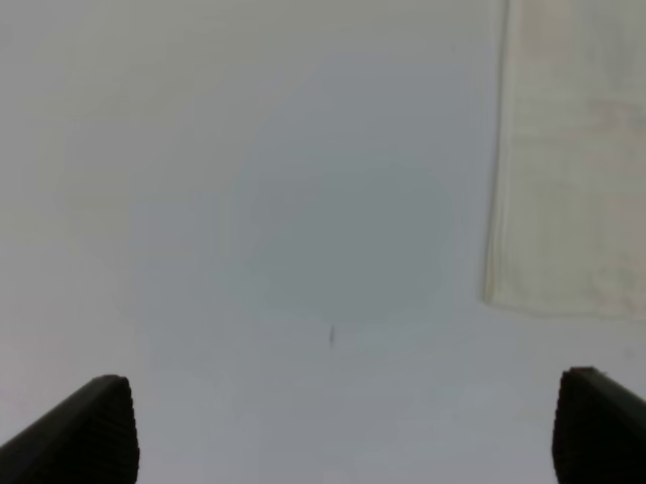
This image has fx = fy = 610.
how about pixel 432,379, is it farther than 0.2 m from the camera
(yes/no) yes
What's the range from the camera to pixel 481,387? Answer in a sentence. Judging by eye, pixel 481,387 is 0.380 m from the camera.
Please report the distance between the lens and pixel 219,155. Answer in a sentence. The distance from the camera to pixel 219,155 is 0.378 m.
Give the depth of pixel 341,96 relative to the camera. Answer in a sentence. The camera is separated from pixel 341,96 by 0.380 m.
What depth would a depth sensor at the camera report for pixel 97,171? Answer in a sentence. The depth of pixel 97,171 is 0.376 m.
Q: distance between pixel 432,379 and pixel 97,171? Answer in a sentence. Measured point to point, pixel 432,379 and pixel 97,171 are 0.242 m apart.
